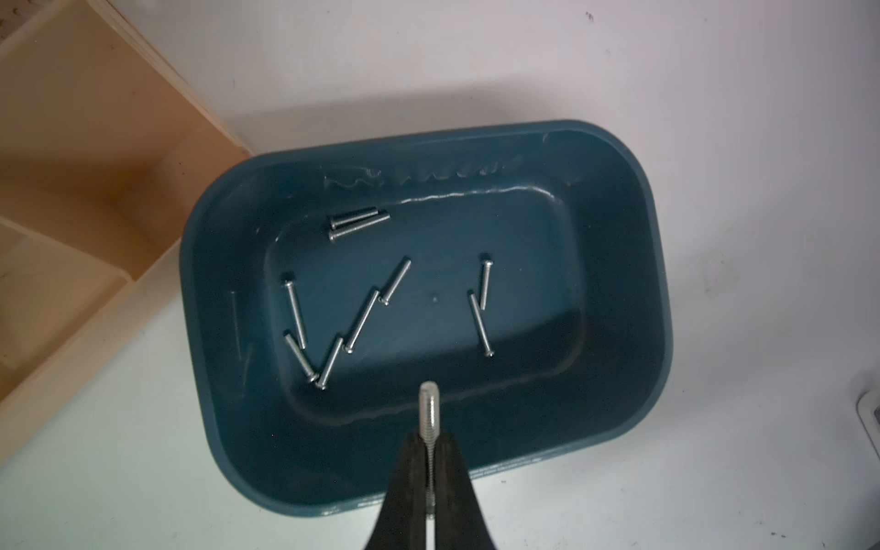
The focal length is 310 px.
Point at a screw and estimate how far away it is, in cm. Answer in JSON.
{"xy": [475, 306], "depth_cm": 22.0}
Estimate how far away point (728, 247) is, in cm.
25.5
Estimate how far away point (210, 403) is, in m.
0.142
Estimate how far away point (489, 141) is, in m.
0.166
